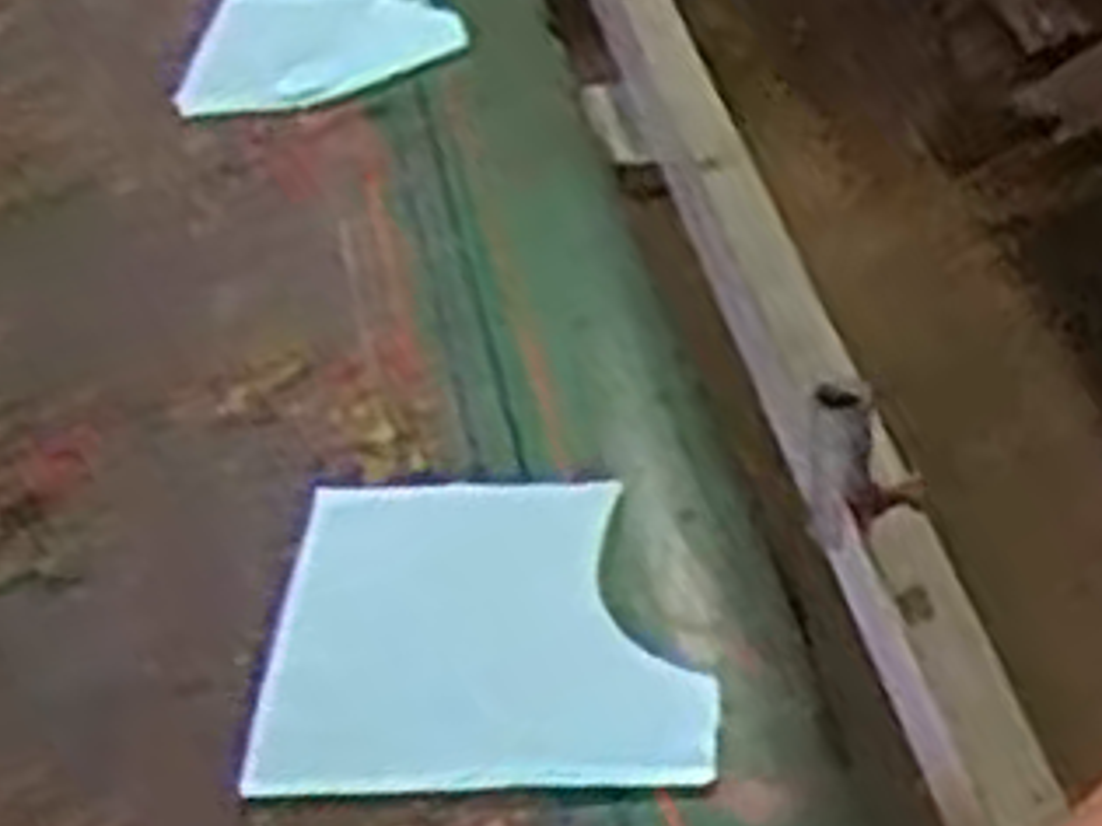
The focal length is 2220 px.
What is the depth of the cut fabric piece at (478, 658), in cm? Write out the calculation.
Edge pixels: (254, 703), (720, 691)
Physical size ~ 15.7 cm
Size in pixels = sqrt((720 - 254)**2 + (703 - 691)**2) = 466 px
Depth = focal length * physical size / size in pixels = 2220 * 15.7 / 466 = 74.8 cm
